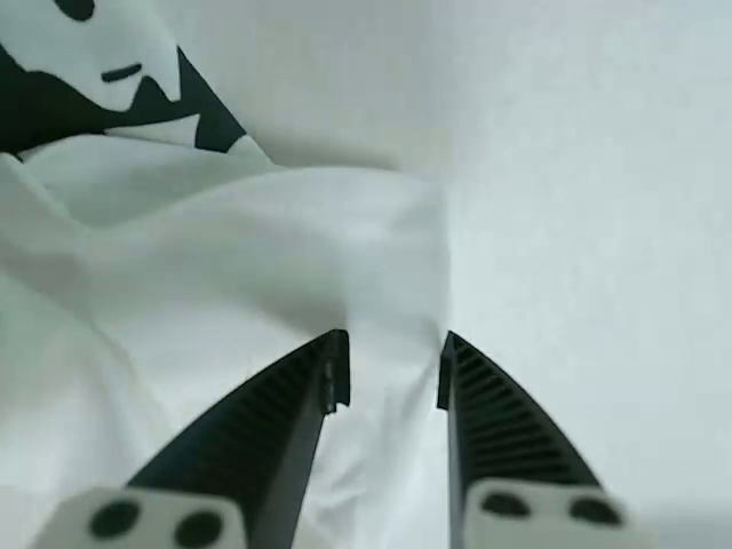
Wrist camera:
The spot at pixel (635, 391) — depth in cm? Answer: approx. 17.4 cm
So how far away from us is the spot at pixel (392, 26) in this picture in cm? Answer: approx. 13.1 cm
nearer the camera? the spot at pixel (408, 504) or the spot at pixel (129, 78) Answer: the spot at pixel (129, 78)
Depth of the spot at pixel (320, 294) from the viewer in cm? Answer: approx. 14.7 cm
